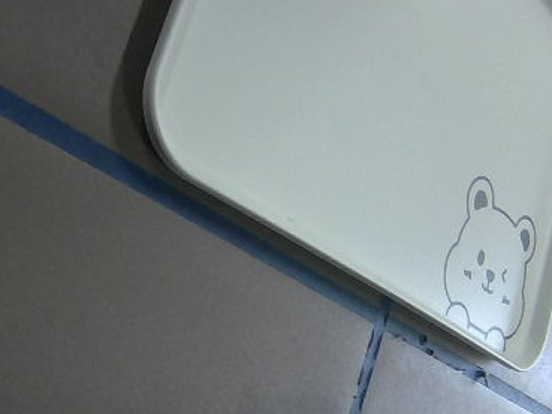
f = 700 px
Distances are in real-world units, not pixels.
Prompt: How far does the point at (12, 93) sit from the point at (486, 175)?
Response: ~32.9 cm

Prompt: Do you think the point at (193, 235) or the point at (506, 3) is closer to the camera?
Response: The point at (193, 235)

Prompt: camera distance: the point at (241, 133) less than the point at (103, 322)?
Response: No

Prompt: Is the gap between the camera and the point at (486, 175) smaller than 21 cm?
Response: No

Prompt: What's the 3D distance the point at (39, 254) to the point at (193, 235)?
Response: ~7.2 cm

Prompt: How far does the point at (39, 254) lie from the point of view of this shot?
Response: ~24.4 cm

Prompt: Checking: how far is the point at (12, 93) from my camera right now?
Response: ~23.8 cm

